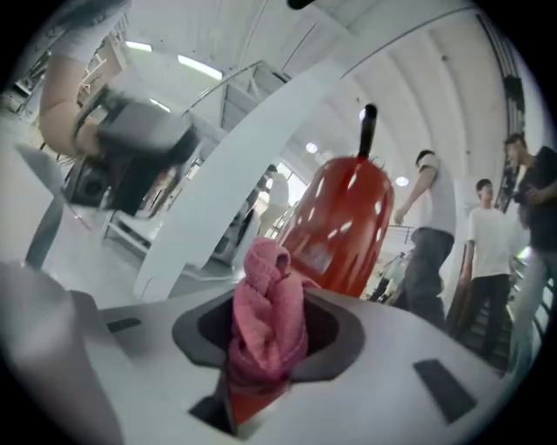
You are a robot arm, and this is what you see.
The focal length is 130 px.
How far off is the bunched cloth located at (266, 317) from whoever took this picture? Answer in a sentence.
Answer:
The bunched cloth located at (266, 317) lies at roughly 7.9cm from the camera.
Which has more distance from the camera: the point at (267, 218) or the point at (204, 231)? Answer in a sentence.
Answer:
As for the point at (204, 231) and the point at (267, 218), the farther away is the point at (267, 218).
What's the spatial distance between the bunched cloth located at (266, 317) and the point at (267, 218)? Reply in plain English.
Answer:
Straight-line distance, the bunched cloth located at (266, 317) to the point at (267, 218): 236.8cm.
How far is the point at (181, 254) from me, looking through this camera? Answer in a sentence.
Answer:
The z-distance from the camera to the point at (181, 254) is 51.1cm.
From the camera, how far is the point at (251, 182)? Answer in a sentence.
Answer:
The picture puts the point at (251, 182) at a depth of 62.4cm.
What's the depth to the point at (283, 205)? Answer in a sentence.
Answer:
From the look of it, the point at (283, 205) is 233.9cm from the camera.
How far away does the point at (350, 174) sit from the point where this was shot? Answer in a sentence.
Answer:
The camera sees the point at (350, 174) at a depth of 13.0cm.
